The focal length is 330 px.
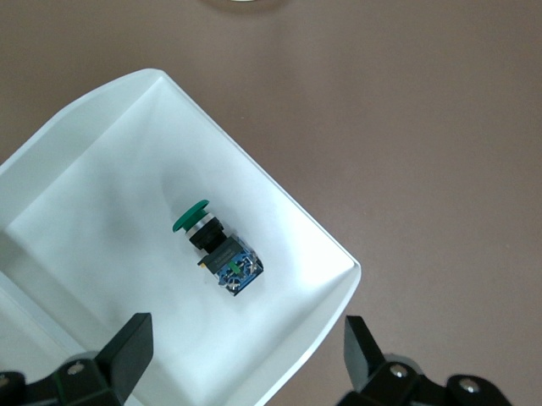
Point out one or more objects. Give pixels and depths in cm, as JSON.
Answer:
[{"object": "button", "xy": [216, 249], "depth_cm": 27.2}, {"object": "drawer", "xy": [102, 169], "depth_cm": 30.5}]

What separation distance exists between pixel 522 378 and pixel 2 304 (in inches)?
21.55

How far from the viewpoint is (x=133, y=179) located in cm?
30.5

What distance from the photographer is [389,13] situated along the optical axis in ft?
1.215

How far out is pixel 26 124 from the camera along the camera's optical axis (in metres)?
0.372

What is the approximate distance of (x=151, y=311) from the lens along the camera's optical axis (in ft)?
0.988

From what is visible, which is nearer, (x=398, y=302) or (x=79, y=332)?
(x=79, y=332)

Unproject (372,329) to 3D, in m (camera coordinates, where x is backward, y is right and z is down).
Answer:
(-0.367, 0.111, 0.141)

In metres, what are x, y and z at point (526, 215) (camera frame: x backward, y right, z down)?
(-0.367, 0.286, 0.012)

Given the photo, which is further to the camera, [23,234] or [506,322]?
[506,322]

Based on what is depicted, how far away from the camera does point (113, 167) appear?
0.305m

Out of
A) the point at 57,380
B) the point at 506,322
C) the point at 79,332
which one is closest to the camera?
the point at 57,380

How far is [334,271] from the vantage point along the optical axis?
0.985ft

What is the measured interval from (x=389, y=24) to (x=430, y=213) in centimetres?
22.0

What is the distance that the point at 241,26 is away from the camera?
371mm

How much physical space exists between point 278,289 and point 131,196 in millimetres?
161

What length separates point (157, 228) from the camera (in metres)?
0.303

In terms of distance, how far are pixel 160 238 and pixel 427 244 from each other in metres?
0.285
